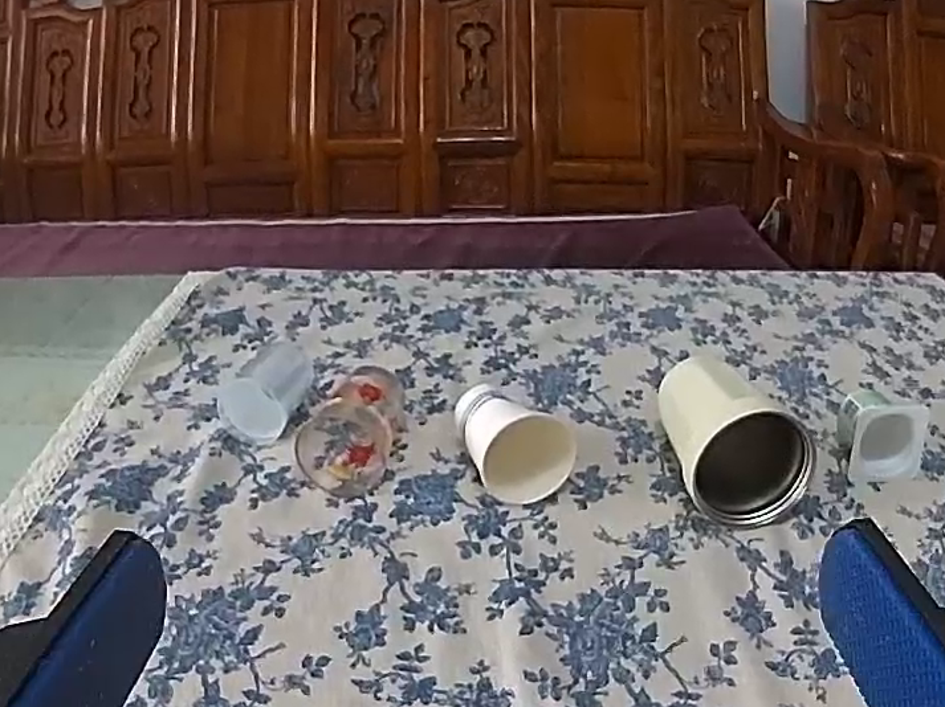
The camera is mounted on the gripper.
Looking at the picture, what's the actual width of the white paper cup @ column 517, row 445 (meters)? Roughly 0.090 m
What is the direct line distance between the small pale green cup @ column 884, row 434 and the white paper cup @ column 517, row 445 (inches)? Roughly 11.2 in
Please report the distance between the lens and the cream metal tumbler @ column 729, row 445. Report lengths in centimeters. Roughly 55.5 cm
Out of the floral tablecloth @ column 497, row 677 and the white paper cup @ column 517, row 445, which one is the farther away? The white paper cup
